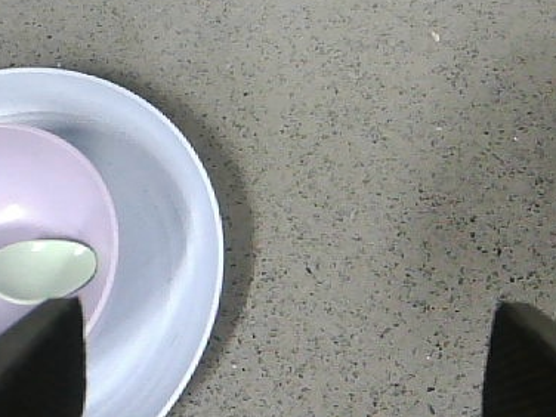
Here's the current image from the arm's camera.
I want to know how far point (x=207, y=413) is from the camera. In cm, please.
That's 35.6 centimetres.
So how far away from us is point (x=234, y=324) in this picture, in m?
I'd estimate 0.371 metres.
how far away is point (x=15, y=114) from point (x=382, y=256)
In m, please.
roughly 0.217 metres
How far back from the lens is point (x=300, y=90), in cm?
Depth: 42.0 centimetres.
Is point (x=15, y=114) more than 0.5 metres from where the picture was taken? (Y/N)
N
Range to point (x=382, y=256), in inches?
I'd say 14.9 inches.
